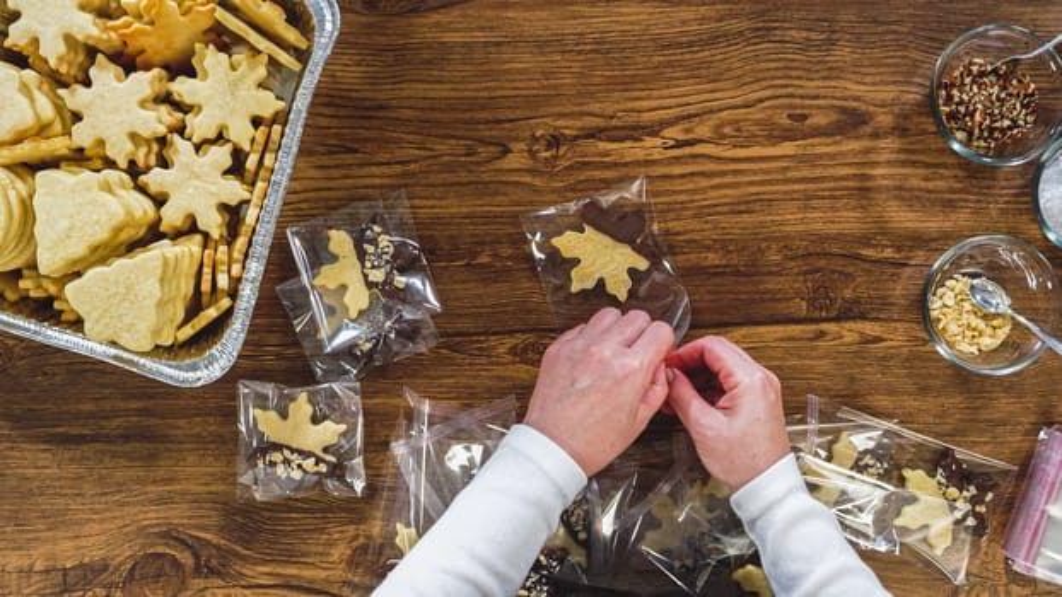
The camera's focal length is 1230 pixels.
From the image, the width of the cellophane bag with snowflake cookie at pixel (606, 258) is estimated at 0.12 metres.
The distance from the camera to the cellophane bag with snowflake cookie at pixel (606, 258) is 0.89 metres.
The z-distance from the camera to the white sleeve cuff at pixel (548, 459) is 0.84 metres.
